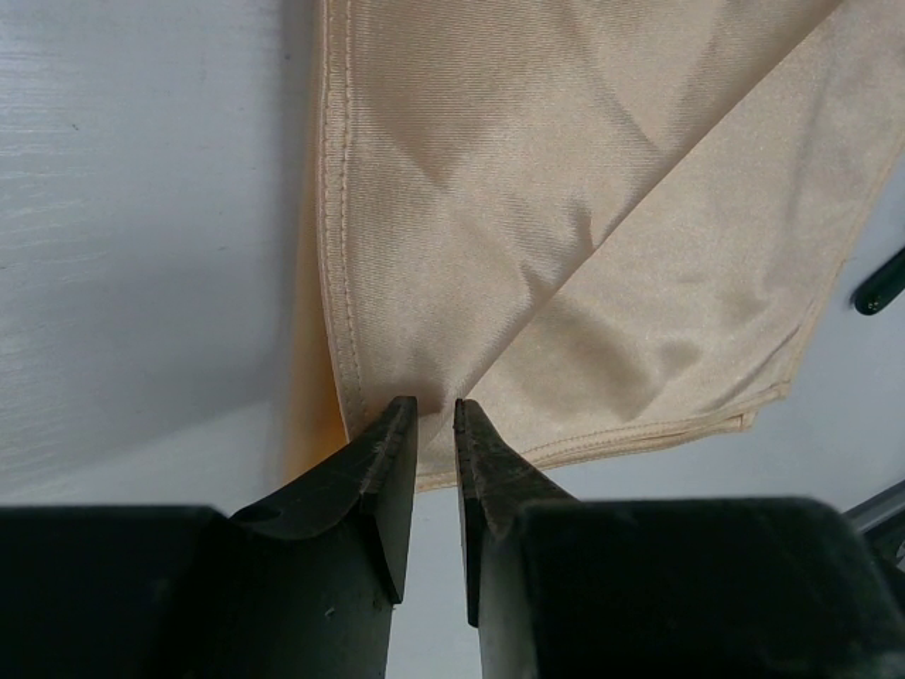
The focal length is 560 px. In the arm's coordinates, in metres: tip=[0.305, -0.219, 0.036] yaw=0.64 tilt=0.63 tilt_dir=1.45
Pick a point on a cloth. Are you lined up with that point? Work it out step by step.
Cloth: pixel (588, 212)
Spot straight below the gripper: (406, 375)
Gap right in the image ≈ 0.062 m
Gap up in the image ≈ 0.042 m
Image right, in the arm's axes = (cos(yaw), sin(yaw)) = (cos(0.64), sin(0.64)) = (0.802, 0.597)
Image up, in the arm's axes = (-sin(yaw), cos(yaw)) = (-0.597, 0.802)
Move = gap right × image right + gap up × image up = 0.062 × (0.802, 0.597) + 0.042 × (-0.597, 0.802) = (0.025, 0.071) m
New position = tip + move = (0.305, -0.219) + (0.025, 0.071) = (0.330, -0.148) m
Length of the move = √(0.025² + 0.071²) = 0.075 m
Lined up (within 0.02 m)? 0.075 ≥ 0.02, so no
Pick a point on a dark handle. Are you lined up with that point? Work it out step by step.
Dark handle: pixel (881, 289)
Spot straight below the gripper: (406, 375)
Gap right in the image ≈ 0.254 m
Gap up in the image ≈ -0.015 m (measured in the arm's xy plane; from this camera angle, the point appears above the landing spot)
Image right, in the arm's axes = (cos(yaw), sin(yaw)) = (cos(0.64), sin(0.64)) = (0.802, 0.597)
Image up, in the arm's axes = (-sin(yaw), cos(yaw)) = (-0.597, 0.802)
Move = gap right × image right + gap up × image up = 0.254 × (0.802, 0.597) + (-0.015) × (-0.597, 0.802) = (0.213, 0.140) m
New position = tip + move = (0.305, -0.219) + (0.213, 0.140) = (0.518, -0.079) m
Length of the move = √(0.213² + 0.140²) = 0.255 m
Lined up (within 0.02 m)? 0.255 ≥ 0.02, so no
